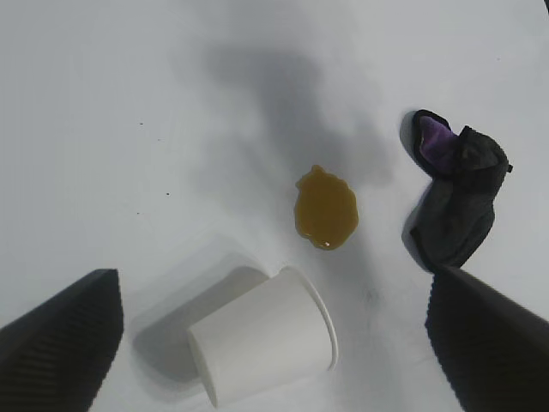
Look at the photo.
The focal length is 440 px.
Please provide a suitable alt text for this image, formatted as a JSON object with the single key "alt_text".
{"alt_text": "View from a gripper camera of a tipped-over white cup, a small amber-brown item and a dark bundled cloth on a light surface"}
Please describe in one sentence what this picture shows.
A white paper cup lying on its side, a flat amber-brown item and a crumpled dark piece of fabric rest on a pale surface, with two dark, blurred gripper fingers at the lower edges of the view.
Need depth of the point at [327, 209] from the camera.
Approx. 368 mm.
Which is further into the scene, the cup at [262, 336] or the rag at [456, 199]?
The rag.
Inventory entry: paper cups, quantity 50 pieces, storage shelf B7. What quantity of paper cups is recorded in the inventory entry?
50 pieces
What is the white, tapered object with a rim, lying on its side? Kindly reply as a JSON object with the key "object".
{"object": "cup"}
